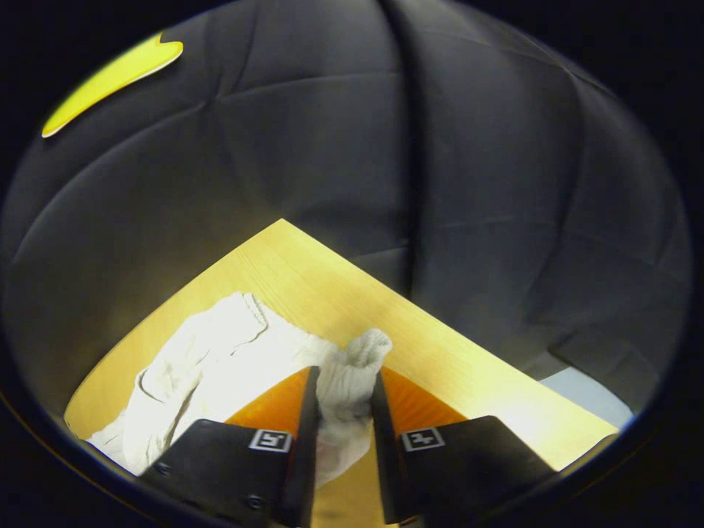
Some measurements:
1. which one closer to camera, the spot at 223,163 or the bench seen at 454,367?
bench seen at 454,367
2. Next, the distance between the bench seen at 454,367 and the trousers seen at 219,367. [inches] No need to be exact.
8
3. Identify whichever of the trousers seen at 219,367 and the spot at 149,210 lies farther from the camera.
spot at 149,210
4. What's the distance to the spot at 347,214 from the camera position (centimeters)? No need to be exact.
40
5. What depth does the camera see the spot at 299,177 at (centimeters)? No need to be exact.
32
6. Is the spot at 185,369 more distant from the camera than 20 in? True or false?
false
